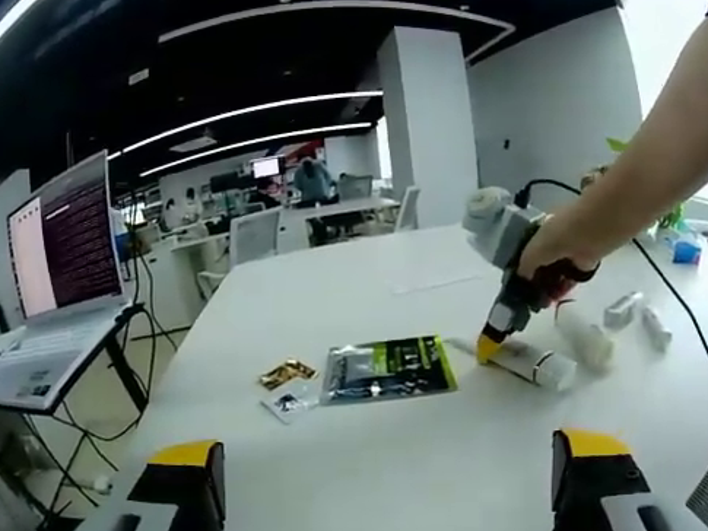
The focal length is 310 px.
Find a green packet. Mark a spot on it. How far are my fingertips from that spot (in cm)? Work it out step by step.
Where the fingertips would meet: pixel (381, 415), depth: about 12.4 cm
Green packet: pixel (387, 369), depth: about 38.6 cm
Ahead = object depth - fingertip depth = 38.6 - 12.4 = 26.2 cm
Right of the fingertips: about 0.2 cm
Down from the fingertips: about 4.3 cm
Distance = sqrt(ahead^2 + right^2 + down^2) = sqrt(26.2^2 + 0.2^2 + 4.3^2) = 26.6 cm
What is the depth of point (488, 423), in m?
0.281
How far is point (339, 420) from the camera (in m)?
0.312
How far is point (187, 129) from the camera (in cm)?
401.1
